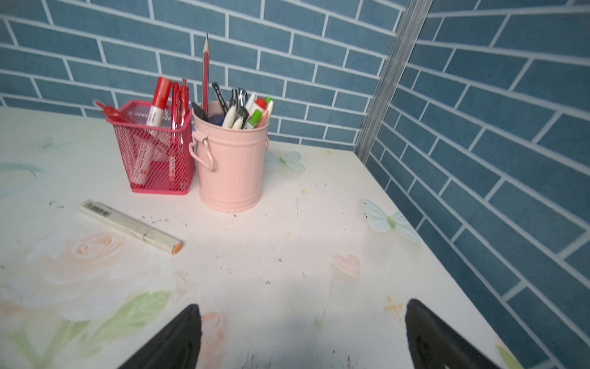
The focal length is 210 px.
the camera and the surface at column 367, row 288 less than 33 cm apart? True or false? True
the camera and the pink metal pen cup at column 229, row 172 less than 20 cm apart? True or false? False
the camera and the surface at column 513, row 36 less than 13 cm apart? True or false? False
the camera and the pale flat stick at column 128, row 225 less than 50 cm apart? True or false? True
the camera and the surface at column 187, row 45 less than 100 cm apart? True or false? True
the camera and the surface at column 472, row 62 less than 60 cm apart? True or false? True
